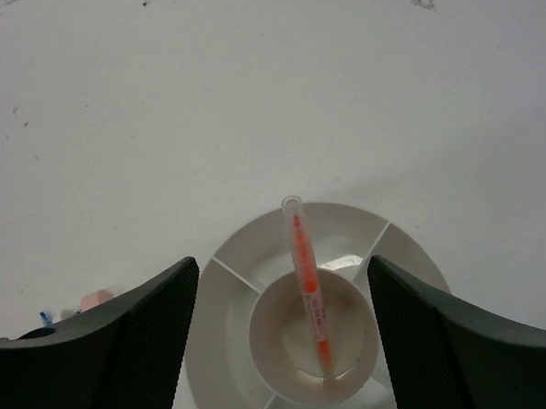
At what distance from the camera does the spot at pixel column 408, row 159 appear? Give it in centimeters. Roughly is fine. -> around 31 centimeters
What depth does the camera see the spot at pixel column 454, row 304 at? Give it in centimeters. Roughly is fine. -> around 9 centimeters
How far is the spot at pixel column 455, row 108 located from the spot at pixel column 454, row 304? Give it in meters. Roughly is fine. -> around 0.27 meters
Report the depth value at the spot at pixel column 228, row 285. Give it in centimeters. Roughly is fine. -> around 22 centimeters
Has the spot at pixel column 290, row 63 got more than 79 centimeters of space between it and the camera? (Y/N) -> N
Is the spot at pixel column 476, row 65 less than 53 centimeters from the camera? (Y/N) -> Y
